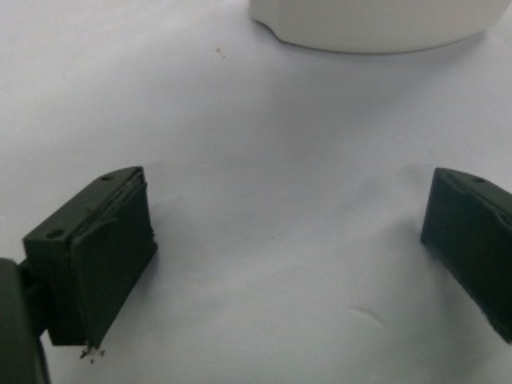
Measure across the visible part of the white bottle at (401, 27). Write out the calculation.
Physical size ≈ 9.1 cm
Edges: (266, 27), (490, 27)
Size in pixels = 490 - 266 = 224 px
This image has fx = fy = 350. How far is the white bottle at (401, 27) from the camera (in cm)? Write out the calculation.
Depth = focal length × physical size / size in pixels = 350 × 9.1 / 224 = 14.2 cm
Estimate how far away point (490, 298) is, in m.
0.07
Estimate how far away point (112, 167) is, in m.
0.11
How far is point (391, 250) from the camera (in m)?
0.10
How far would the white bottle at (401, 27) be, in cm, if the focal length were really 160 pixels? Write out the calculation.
Depth = focal length × physical size / size in pixels = 160 × 9.1 / 224 = 6.5 cm
